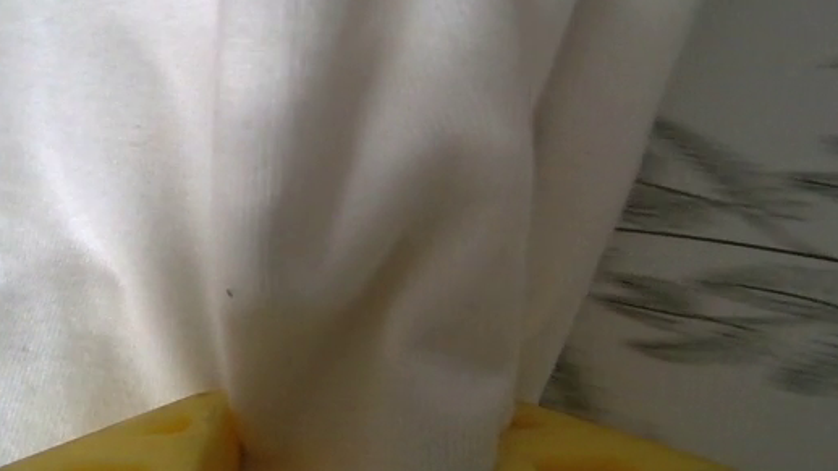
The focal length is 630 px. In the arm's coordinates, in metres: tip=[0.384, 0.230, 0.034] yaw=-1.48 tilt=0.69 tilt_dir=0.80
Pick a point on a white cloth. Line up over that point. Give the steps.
White cloth: pixel (254, 94)
Spot straight below the gripper: (344, 419)
Gap right in the image ≈ -0.003 m
Gap up in the image ≈ 0.046 m
Image right, in the arm's axes = (cos(yaw), sin(yaw)) = (cos(-1.48), sin(-1.48)) = (0.091, -0.996)
Image up, in the arm's axes = (-sin(yaw), cos(yaw)) = (0.996, 0.091)
Move = gap right × image right + gap up × image up = -0.003 × (0.091, -0.996) + 0.046 × (0.996, 0.091) = (0.046, 0.007) m
New position = tip + move = (0.384, 0.230) + (0.046, 0.007) = (0.430, 0.237) m
Length of the move = √(0.046² + 0.007²) = 0.047 m
Lined up before moving (within 0.02 m)? 0.047 ≥ 0.02, so no
